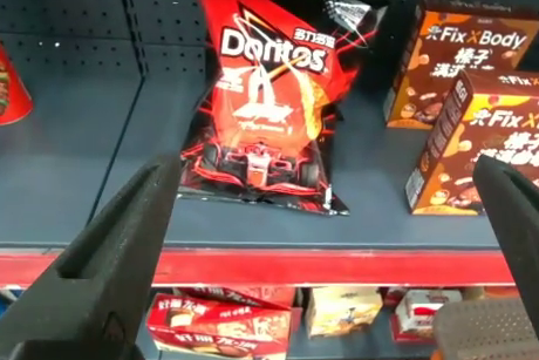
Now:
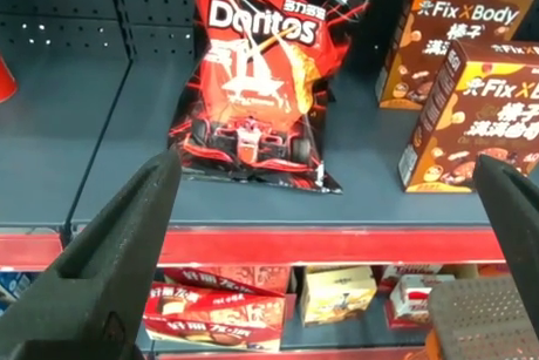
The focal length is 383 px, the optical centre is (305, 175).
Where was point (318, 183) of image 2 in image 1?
[325, 206]
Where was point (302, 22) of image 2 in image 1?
[312, 51]
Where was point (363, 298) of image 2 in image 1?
[369, 312]
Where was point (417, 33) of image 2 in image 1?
[425, 57]
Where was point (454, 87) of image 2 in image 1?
[460, 117]
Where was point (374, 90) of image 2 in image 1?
[382, 110]
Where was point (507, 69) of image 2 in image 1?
[514, 101]
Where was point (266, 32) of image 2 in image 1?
[277, 60]
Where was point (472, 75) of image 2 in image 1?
[479, 107]
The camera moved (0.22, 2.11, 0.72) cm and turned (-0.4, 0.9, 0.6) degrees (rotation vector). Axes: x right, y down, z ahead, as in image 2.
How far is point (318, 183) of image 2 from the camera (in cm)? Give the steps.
Match in image 1: (325, 206)
Lens distortion: small
Corrected for the turn = (325, 206) rotated by (0.4, -0.9, -0.6) degrees = (319, 203)
Shift in y = 203 - 183 = 20 px
Pixels from centre = 203 - 175 = 28 px
Depth = (focal length * move down - pixels from centre * move ahead) / shift = (383 * 2.11 - 28 * 0.72) / 20 = (808.13 - 20.16) / 20 = 787.97 / 20 = 39.4 cm
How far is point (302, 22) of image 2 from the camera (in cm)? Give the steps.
Match in image 1: (312, 51)
Lens distortion: small
Corrected for the turn = (312, 51) rotated by (0.4, -0.9, -0.6) degrees = (305, 48)
Shift in y = 48 - 22 = 26 px
Pixels from centre = 48 - 175 = -127 px
Depth = (focal length * move down - pixels from centre * move ahead) / shift = (383 * 2.11 - (-127) * 0.72) / 26 = (808.13 - (-91.44)) / 26 = 899.57 / 26 = 34.6 cm
